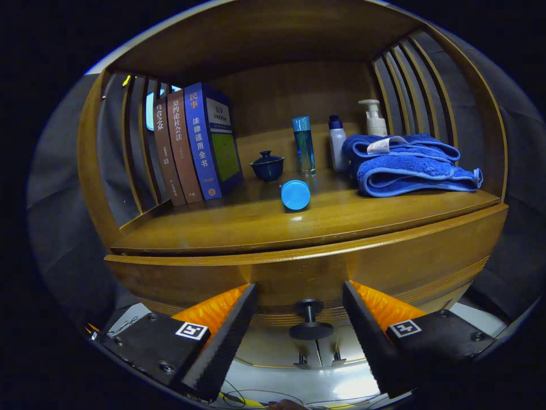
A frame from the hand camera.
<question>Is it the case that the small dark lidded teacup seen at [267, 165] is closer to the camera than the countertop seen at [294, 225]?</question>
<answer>no</answer>
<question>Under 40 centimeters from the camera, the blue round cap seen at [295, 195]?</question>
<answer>yes</answer>
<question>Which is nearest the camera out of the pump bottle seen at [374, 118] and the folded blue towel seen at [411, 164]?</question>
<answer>folded blue towel</answer>
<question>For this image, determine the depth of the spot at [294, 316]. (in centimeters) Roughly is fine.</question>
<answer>14</answer>
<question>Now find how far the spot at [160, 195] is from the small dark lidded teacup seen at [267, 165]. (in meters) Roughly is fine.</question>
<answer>0.23</answer>
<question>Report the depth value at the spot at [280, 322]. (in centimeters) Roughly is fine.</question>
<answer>14</answer>
